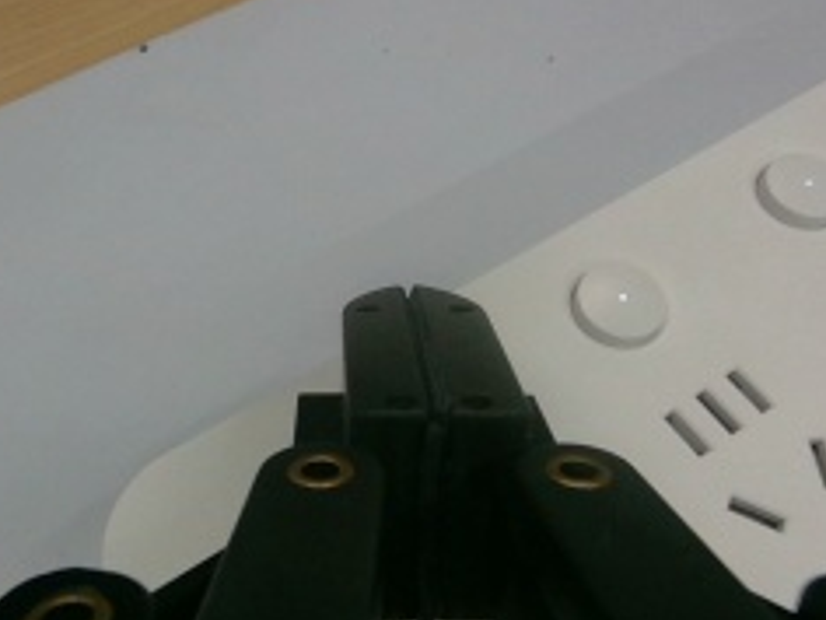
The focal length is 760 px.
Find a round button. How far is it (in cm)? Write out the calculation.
Location: (621, 302)
Opposite edges: (572, 306), (666, 306)
Apparent size = 666 - 572 = 94 px
Physical size ≈ 1.5 cm
Depth = focal length · physical size / apparent size = 760 · 1.5 / 94 = 12.1 cm
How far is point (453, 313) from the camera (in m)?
0.10
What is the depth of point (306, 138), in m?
0.18
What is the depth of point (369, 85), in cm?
19.0
